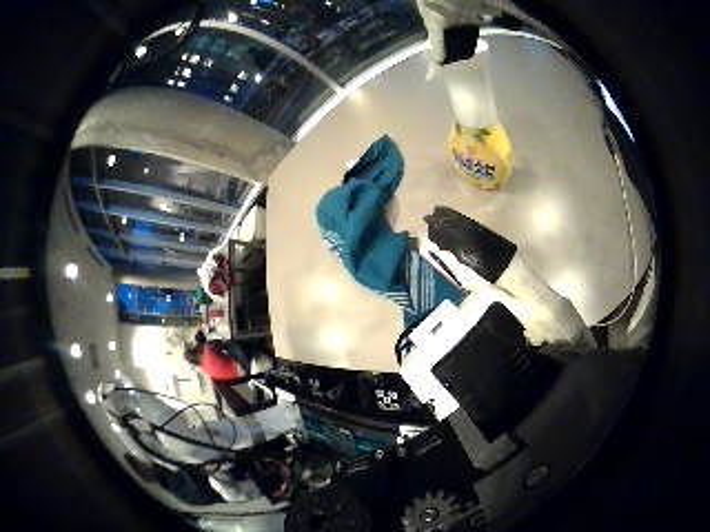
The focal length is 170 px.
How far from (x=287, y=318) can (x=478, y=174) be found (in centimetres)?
66.9

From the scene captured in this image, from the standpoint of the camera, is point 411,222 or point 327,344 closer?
point 411,222

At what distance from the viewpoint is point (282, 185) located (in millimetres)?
744

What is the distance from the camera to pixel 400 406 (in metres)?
0.29

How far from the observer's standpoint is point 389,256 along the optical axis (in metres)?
0.29

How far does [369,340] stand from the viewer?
35.1 cm

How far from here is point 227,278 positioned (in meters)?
1.36

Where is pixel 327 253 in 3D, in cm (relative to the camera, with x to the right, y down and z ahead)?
(-7.5, -2.5, 47.5)

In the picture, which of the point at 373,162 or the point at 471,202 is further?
the point at 373,162

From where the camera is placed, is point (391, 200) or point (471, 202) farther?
point (391, 200)

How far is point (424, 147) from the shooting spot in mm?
323

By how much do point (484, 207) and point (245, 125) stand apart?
1.86 m

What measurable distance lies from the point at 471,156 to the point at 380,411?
1.677ft

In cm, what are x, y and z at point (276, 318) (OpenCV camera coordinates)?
(-31.3, 22.5, 62.6)

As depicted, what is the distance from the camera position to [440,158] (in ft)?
0.98

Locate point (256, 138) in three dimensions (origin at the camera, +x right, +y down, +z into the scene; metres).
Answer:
(-0.906, -1.160, 1.190)

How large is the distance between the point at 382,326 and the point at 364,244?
17.5 centimetres

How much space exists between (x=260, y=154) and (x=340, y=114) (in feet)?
3.94

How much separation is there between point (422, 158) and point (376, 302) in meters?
0.34

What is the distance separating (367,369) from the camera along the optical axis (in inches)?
13.40

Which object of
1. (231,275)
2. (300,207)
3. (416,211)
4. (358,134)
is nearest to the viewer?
(416,211)

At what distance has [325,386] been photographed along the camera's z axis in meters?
0.45

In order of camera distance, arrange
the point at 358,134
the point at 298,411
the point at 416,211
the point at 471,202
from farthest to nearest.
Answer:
the point at 358,134 → the point at 298,411 → the point at 416,211 → the point at 471,202
